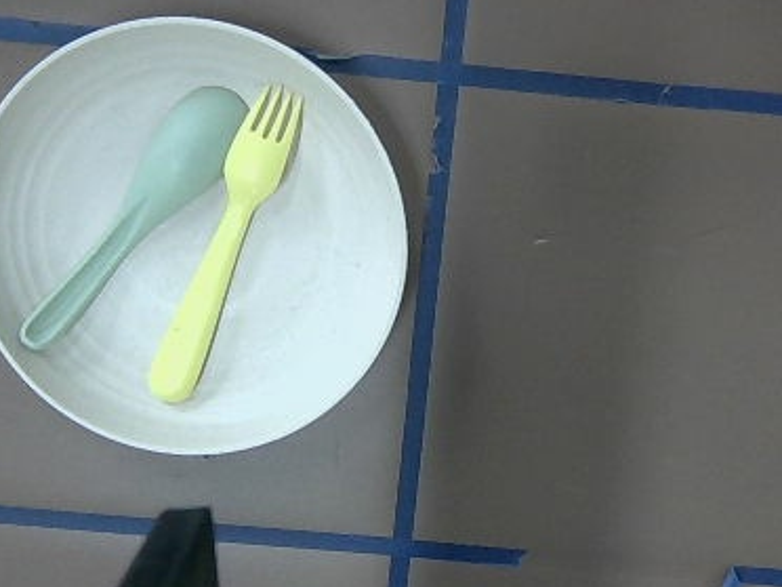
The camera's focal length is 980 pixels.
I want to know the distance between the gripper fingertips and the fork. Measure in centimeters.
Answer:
roughly 31.8 centimetres
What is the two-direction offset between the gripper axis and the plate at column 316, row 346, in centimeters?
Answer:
left 7.6 centimetres; down 5.0 centimetres
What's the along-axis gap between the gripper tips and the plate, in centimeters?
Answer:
roughly 30.0 centimetres
